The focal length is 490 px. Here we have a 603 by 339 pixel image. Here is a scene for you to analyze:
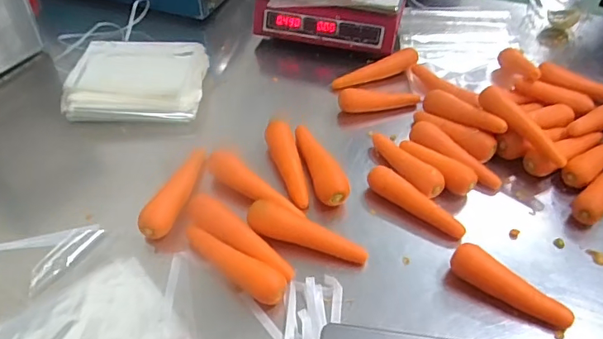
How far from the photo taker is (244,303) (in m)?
0.610

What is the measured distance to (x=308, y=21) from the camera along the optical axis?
1.010 m

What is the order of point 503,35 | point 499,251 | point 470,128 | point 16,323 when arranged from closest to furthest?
point 16,323 → point 499,251 → point 470,128 → point 503,35

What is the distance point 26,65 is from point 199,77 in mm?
387

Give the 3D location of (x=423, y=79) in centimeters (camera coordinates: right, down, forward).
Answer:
(23.2, -17.0, 93.3)

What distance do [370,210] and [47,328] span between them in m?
0.448

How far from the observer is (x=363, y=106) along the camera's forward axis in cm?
88.4

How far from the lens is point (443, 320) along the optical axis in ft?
2.007

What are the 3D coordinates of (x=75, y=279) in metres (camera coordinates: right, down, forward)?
(-0.293, 0.142, 0.637)

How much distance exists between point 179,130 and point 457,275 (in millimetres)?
516

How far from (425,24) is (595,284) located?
0.630 metres

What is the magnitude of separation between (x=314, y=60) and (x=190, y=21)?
0.964ft

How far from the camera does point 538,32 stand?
1.109 m

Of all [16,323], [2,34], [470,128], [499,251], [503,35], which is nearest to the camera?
[16,323]

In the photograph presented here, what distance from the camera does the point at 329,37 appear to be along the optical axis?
1016 mm

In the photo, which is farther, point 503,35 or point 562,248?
point 503,35

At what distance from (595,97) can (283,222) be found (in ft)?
2.135

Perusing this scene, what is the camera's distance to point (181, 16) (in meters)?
1.092

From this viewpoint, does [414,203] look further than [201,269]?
Yes

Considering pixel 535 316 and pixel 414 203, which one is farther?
pixel 414 203

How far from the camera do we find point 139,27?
1.067 m

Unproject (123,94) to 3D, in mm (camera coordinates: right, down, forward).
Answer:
(-310, -130, 855)

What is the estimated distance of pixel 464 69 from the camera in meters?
1.042
